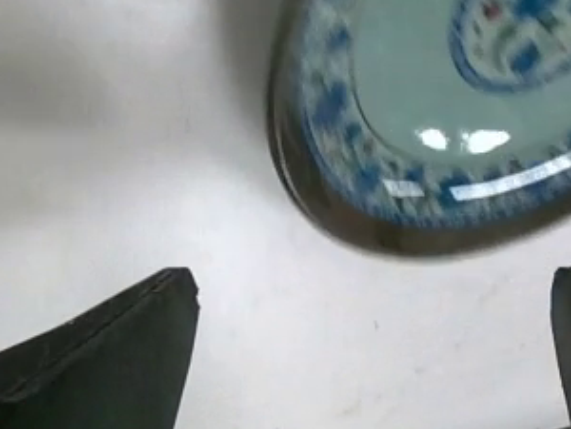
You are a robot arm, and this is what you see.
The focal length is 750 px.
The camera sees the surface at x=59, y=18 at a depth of 14 centimeters.
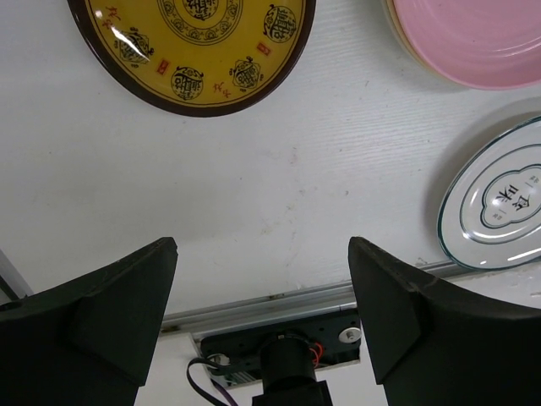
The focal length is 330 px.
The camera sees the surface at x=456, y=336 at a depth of 6 centimeters.
